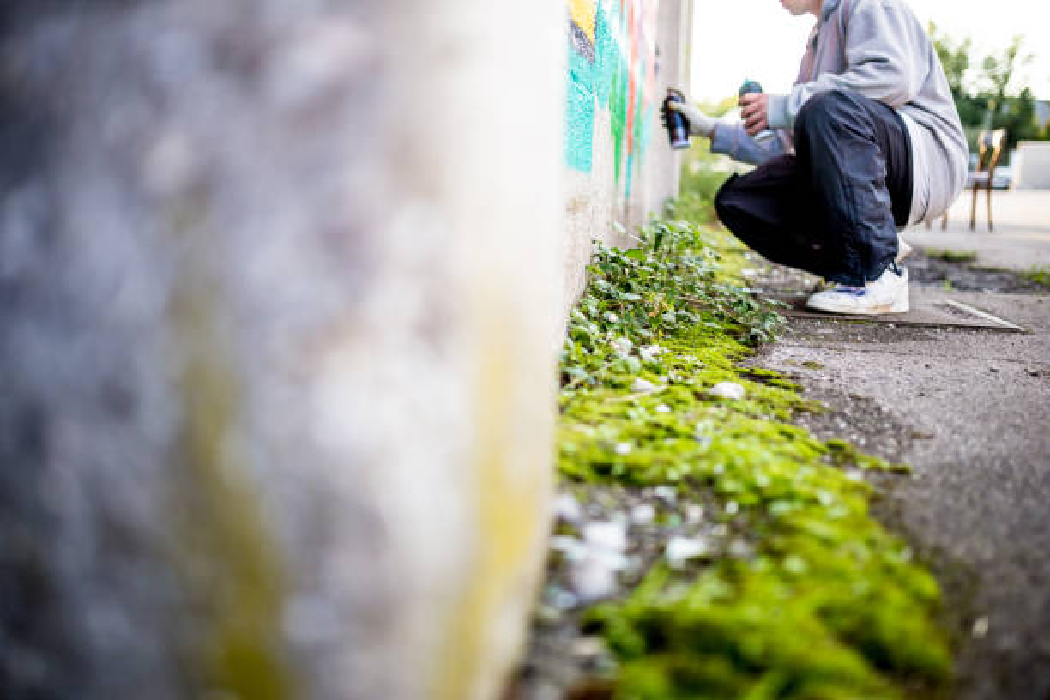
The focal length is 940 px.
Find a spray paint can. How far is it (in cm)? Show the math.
Position in the image: (748, 90)
Edges: (747, 79), (764, 139)
Apparent size = √((764 - 747)² + (139 - 79)²) = 62 px
Real size ≈ 17.2 cm
Distance from the camera = focal length · real size / apparent size = 940 · 17.2 / 62 = 260.8 cm
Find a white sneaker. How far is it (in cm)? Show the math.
Position in the image: (867, 295)
Edges: (807, 306), (906, 289)
Apparent size = √((906 - 807)² + (306 - 289)²) = 100 px
Real size ≈ 26.7 cm
Distance from the camera = focal length · real size / apparent size = 940 · 26.7 / 100 = 251.0 cm
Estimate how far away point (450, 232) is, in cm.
98.4
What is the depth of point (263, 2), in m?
0.989
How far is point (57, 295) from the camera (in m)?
1.000
